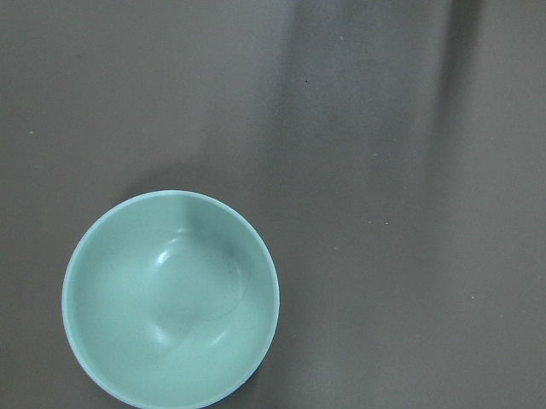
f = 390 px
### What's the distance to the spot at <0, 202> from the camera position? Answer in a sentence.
Seen from the camera, the spot at <0, 202> lies at a depth of 30.2 cm.

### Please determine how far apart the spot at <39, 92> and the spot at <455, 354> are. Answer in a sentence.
In the real scene, the spot at <39, 92> and the spot at <455, 354> are separated by 37.5 cm, point to point.

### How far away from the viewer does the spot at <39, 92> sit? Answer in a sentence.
The range from the camera to the spot at <39, 92> is 30.9 cm.

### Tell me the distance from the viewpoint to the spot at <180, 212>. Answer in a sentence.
From the viewpoint of this photo, the spot at <180, 212> is 26.9 cm away.

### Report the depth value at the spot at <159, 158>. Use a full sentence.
The distance between the camera and the spot at <159, 158> comes out to 30.4 cm.

